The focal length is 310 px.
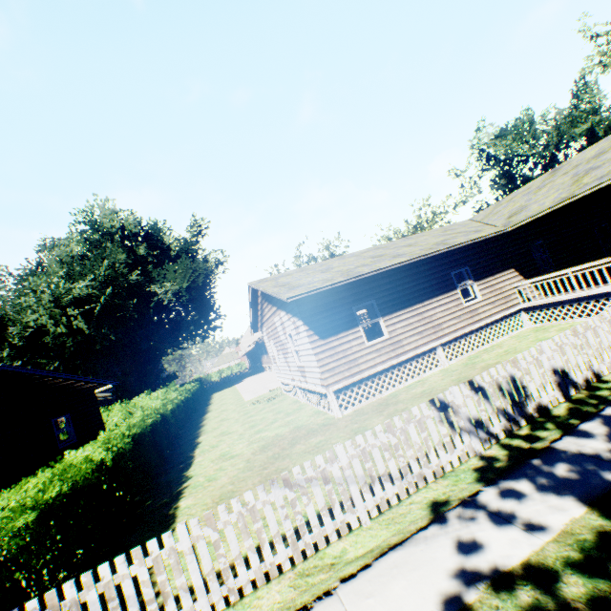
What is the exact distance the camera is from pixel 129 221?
125 feet

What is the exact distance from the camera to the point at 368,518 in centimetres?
488

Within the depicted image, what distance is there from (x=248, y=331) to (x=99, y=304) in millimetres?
41695

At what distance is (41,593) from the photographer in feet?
15.1

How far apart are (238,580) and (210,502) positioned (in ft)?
13.0

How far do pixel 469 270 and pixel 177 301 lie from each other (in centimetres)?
3559

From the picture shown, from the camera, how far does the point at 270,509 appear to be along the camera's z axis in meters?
4.54

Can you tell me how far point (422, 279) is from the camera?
1290cm

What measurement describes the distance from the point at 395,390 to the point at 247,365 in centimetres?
6681

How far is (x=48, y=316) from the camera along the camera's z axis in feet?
98.1

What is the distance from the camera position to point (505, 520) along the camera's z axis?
3879 mm

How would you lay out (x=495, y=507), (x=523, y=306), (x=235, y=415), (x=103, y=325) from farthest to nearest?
(x=103, y=325) → (x=235, y=415) → (x=523, y=306) → (x=495, y=507)

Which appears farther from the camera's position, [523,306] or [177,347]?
[177,347]

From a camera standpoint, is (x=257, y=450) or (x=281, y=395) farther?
(x=281, y=395)

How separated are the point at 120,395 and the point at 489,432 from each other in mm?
45203

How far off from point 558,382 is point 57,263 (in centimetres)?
4660

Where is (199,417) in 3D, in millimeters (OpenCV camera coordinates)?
(-8205, 8646, 23547)

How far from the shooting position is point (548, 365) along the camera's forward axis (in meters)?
6.41

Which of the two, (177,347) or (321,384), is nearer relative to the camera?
(321,384)

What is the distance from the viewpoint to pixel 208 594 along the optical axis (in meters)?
4.19

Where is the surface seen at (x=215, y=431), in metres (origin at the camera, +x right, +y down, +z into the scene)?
(-4.76, 6.68, 16.12)

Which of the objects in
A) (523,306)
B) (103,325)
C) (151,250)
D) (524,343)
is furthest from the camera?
(151,250)

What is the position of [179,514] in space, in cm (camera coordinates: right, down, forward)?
(-319, 530, 776)
